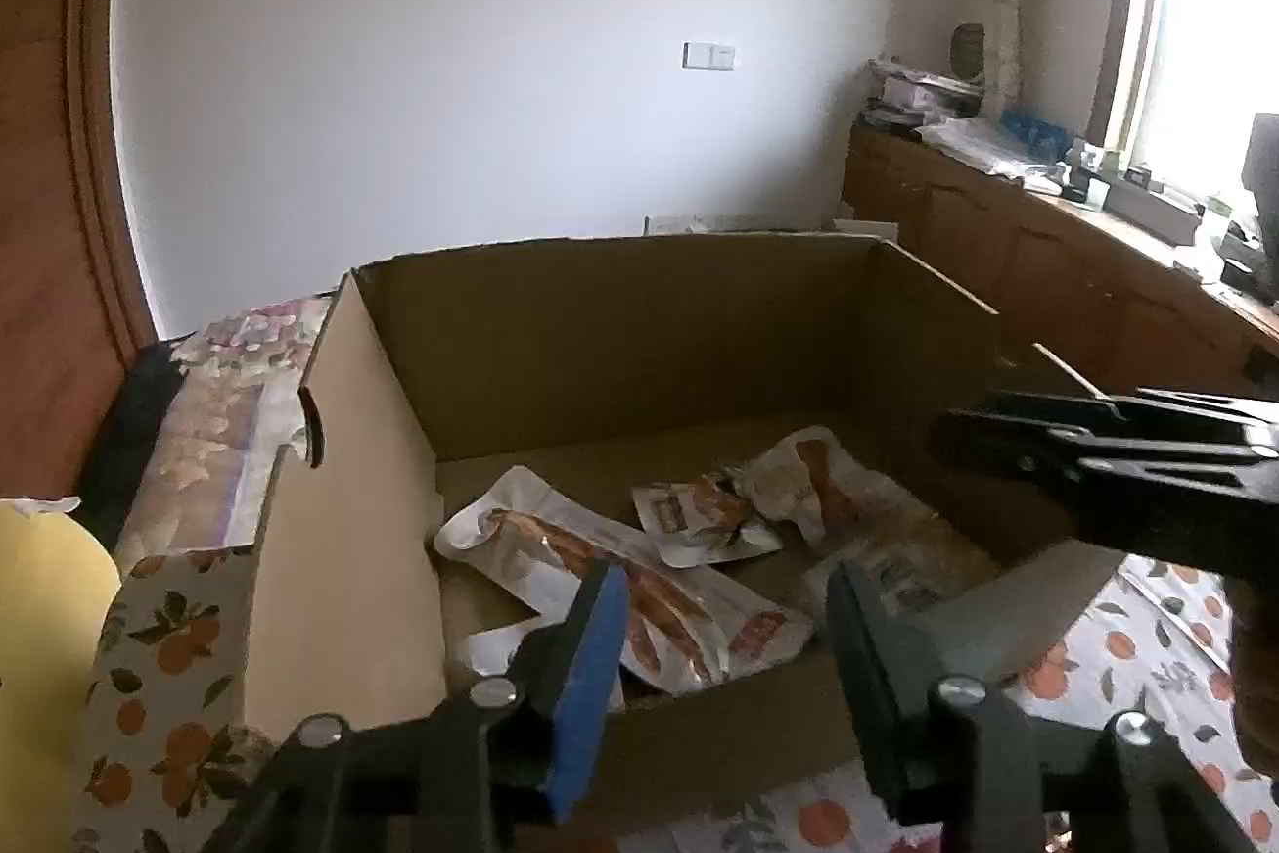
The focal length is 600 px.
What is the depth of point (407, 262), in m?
0.254
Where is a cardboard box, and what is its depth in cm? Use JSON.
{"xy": [617, 363], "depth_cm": 33.2}
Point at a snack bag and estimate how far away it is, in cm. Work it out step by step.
Position in the image: (699, 523)
Opposite edges: (647, 532), (754, 509)
Apparent span = √((754 - 647)² + (532 - 509)²) = 109 px
Actual span ≈ 5.8 cm
Distance from the camera = focal length × actual span / apparent span = 600 × 5.8 / 109 = 31.9 cm
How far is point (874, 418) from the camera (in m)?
0.378
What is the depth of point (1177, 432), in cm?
16.4
